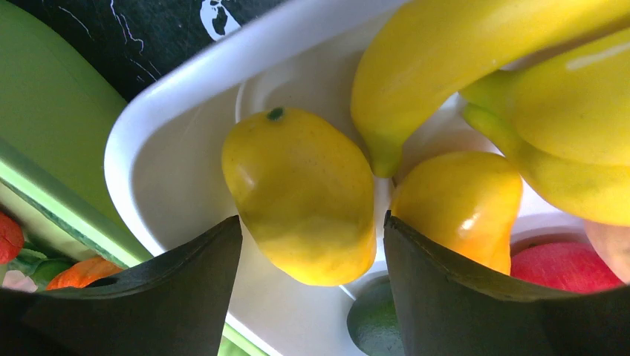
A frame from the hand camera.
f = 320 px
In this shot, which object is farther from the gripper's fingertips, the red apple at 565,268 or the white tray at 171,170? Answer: red apple
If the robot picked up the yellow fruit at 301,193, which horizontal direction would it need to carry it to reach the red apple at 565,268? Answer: right
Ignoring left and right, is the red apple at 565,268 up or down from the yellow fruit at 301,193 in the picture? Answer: down
